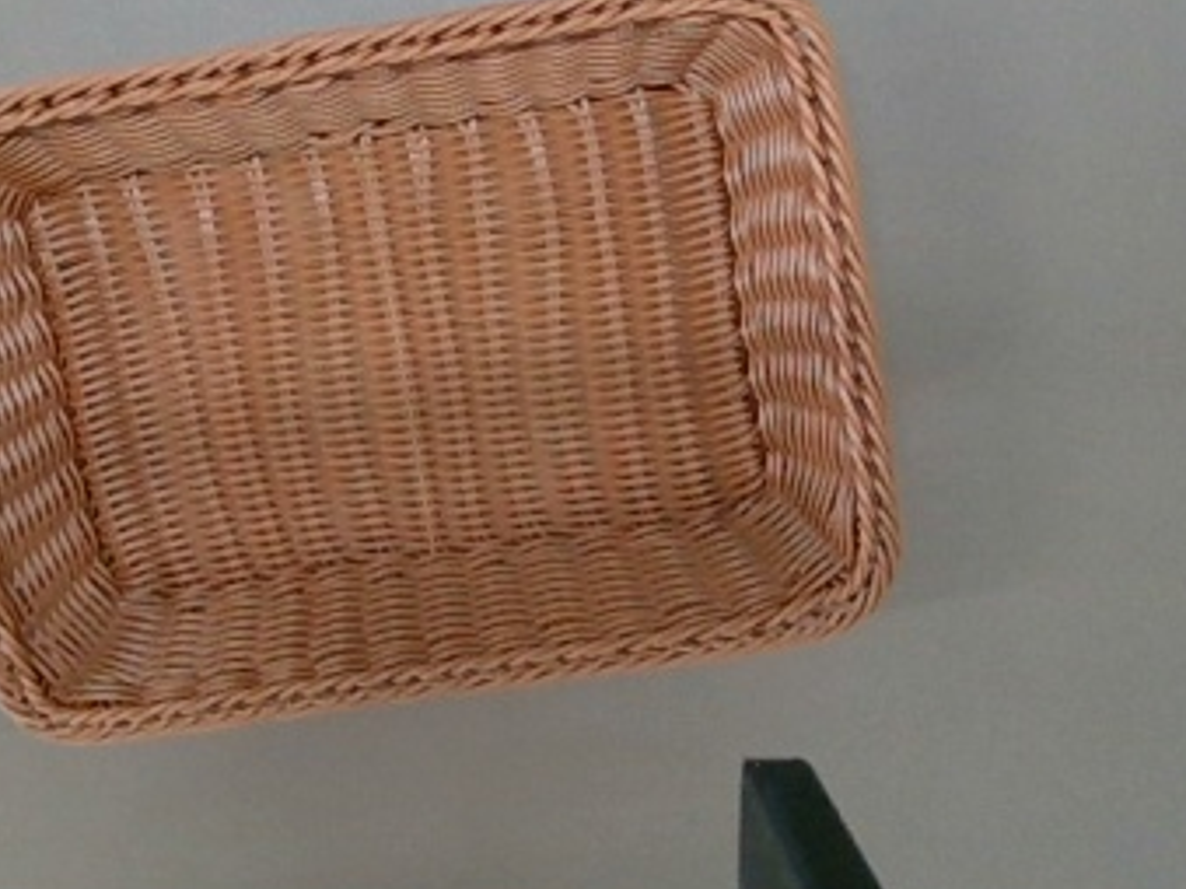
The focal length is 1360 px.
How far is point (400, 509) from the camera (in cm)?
55.1
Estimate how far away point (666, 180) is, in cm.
52.8
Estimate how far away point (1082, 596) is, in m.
0.552
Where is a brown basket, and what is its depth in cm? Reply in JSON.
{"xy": [407, 358], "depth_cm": 54.2}
